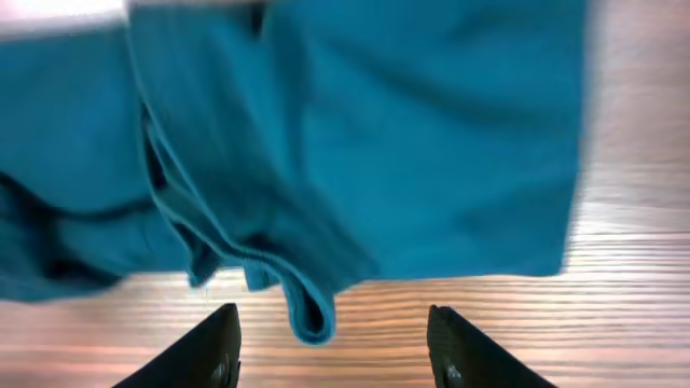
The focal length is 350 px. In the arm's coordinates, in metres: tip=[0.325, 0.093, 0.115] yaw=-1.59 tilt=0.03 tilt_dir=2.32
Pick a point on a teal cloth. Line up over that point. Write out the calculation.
Teal cloth: at (321, 143)
Where the gripper would land: (346, 186)
Gap right in the picture ≈ -0.012 m
Gap up in the picture ≈ 0.022 m
Picture right, in the arm's axes = (cos(yaw), sin(yaw)) = (cos(-1.59), sin(-1.59)) = (-0.019, -1.000)
Picture up, in the arm's axes = (-sin(yaw), cos(yaw)) = (1.000, -0.019)
Move = gap right · picture right + gap up · picture up = -0.012 · (-0.019, -1.000) + 0.022 · (1.000, -0.019) = (0.022, 0.012) m
Goal = tip + move = (0.325, 0.093) + (0.022, 0.012) = (0.347, 0.105) m
Distance to move = √(0.022² + 0.012²) = 0.025 m
Lined up before the move (within 0.02 m)? 0.025 ≥ 0.02, so no
